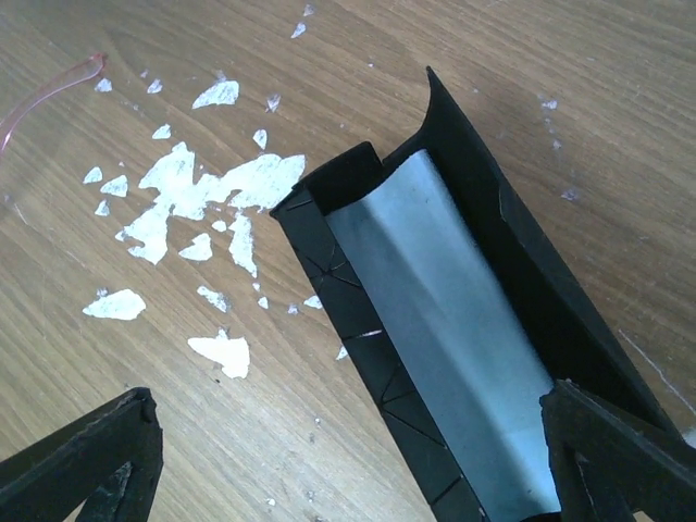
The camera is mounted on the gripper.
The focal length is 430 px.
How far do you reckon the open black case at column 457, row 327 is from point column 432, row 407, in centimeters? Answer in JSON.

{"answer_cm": 3}

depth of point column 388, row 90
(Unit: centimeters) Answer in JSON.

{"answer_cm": 20}

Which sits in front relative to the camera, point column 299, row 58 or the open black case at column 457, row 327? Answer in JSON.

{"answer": "open black case at column 457, row 327"}

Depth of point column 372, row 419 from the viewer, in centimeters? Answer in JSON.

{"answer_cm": 18}

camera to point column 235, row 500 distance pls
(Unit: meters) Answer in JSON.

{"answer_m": 0.19}

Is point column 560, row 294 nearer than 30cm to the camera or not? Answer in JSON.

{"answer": true}

